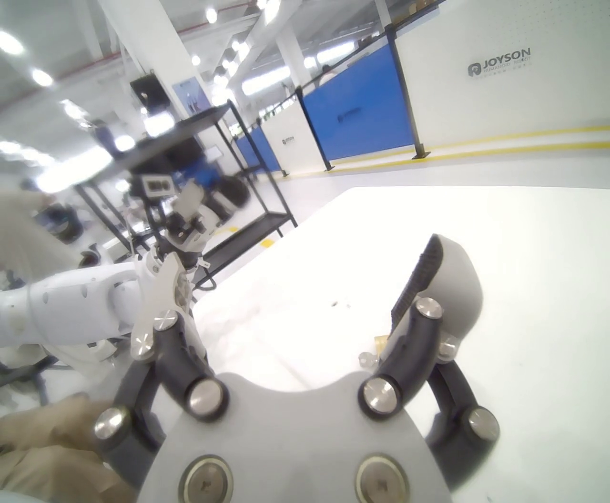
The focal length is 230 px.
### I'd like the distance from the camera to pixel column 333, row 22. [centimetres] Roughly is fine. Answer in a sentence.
Seen from the camera, pixel column 333, row 22 lies at a depth of 415 centimetres.

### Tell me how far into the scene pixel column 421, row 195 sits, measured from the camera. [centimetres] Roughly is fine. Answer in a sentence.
Pixel column 421, row 195 appears at a camera distance of 51 centimetres.

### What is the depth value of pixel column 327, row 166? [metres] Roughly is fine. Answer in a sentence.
Pixel column 327, row 166 lies at roughly 3.52 metres from the camera.

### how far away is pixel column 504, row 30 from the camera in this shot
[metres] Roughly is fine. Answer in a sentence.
The z-distance from the camera to pixel column 504, row 30 is 1.28 metres.

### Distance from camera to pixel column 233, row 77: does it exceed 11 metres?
No

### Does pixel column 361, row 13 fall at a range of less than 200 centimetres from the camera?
No

